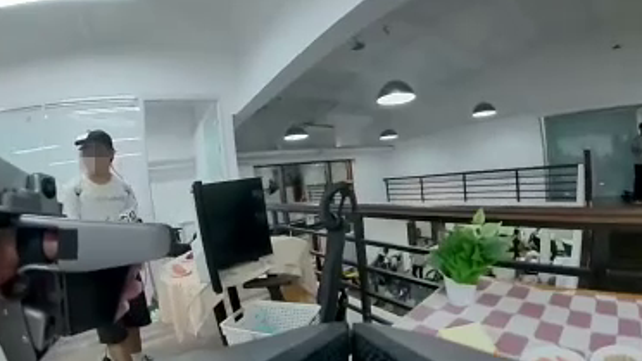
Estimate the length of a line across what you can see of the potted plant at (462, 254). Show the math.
Real span ~ 14.9 cm
Endpoints: (442, 239), (487, 272)
Span in the image = sqrt((487 - 442)**2 + (272 - 239)**2) = 56 px
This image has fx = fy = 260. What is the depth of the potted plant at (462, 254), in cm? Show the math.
Distance = focal length * real span / span in the image = 260 * 14.9 / 56 = 69.2 cm
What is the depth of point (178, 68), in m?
2.611
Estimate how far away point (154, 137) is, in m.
2.912
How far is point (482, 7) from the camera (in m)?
3.101
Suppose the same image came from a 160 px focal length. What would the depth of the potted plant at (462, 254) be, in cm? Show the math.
Distance = focal length * real span / span in the image = 160 * 14.9 / 56 = 42.6 cm
